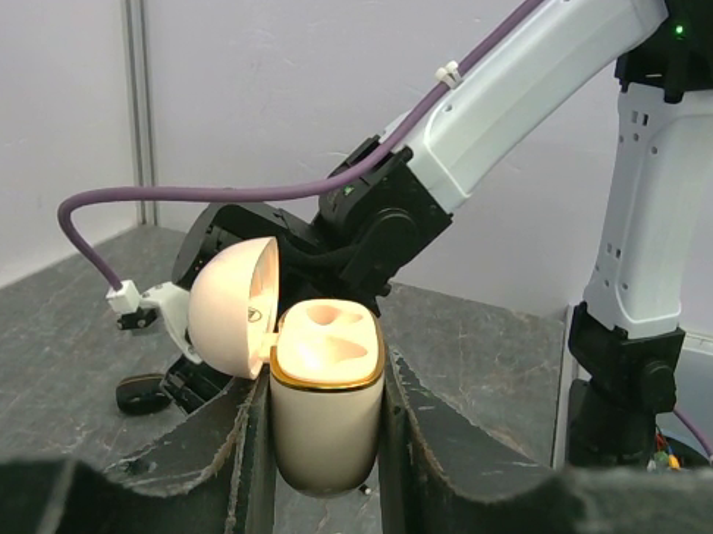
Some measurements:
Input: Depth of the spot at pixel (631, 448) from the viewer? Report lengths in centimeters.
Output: The spot at pixel (631, 448) sits about 52 centimeters away.
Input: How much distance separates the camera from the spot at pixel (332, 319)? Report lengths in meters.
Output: Close to 0.13 meters.
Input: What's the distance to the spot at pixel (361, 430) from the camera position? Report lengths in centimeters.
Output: Somewhere near 11 centimeters.
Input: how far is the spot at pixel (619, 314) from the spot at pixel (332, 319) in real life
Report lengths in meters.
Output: Looks like 0.40 meters.
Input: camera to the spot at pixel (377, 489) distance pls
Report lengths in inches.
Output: It's 19 inches away.
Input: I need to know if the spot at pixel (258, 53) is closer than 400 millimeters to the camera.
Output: no
